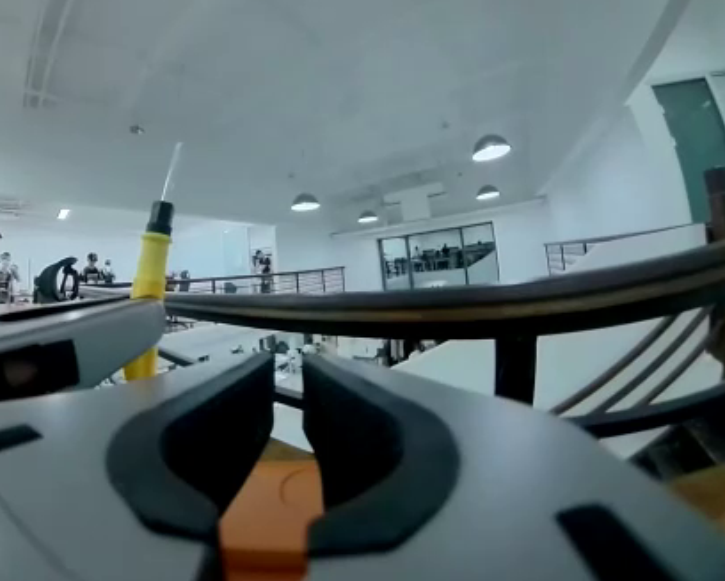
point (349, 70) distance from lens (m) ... 2.24
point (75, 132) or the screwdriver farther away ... point (75, 132)
